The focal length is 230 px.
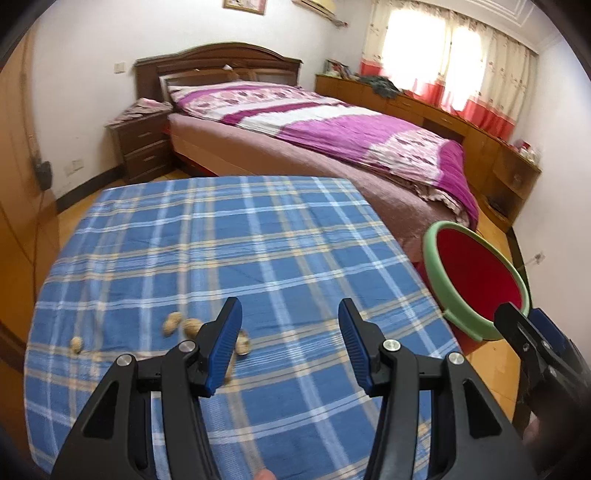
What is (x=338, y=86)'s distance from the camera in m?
2.684

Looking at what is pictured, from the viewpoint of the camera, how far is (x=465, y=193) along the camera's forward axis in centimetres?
61.2

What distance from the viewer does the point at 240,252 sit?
29.5 centimetres

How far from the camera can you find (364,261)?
30.9 cm

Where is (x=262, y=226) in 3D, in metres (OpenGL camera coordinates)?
(-0.045, 0.026, -0.339)

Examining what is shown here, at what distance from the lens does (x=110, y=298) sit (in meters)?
0.207

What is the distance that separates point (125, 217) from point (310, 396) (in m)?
0.386

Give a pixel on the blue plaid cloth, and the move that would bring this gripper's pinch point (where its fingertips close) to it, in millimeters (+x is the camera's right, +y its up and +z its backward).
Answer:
(207, 236), offset (-121, 45, -178)

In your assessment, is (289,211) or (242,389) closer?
(242,389)

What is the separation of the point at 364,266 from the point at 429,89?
10.923 feet

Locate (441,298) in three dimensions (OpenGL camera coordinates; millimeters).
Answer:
(205, -75, -257)

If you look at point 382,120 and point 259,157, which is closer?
point 259,157

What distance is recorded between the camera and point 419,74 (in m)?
2.128

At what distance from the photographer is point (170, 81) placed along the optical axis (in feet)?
4.248

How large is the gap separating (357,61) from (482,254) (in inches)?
142.71

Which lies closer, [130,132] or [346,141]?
[346,141]

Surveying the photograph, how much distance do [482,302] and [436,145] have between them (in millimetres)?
1219

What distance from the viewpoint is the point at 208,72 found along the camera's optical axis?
1513mm
